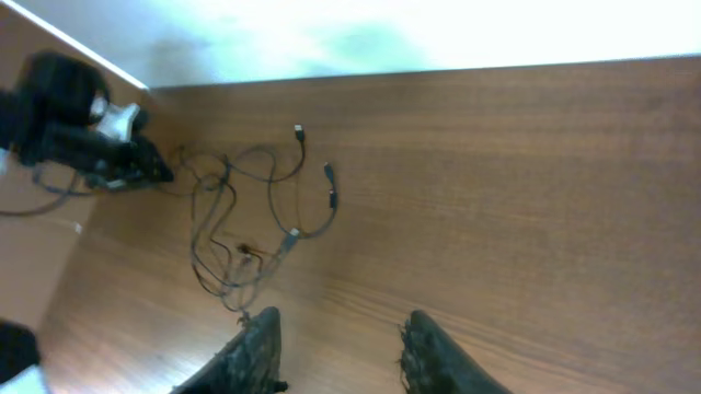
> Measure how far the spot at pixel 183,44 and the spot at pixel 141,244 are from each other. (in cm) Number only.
44.9
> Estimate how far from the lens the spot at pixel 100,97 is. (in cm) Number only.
45.5
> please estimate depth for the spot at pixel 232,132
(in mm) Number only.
791
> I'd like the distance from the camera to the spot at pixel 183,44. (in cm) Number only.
75.0
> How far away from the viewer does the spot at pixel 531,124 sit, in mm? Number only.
509
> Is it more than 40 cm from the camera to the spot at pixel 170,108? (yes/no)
yes
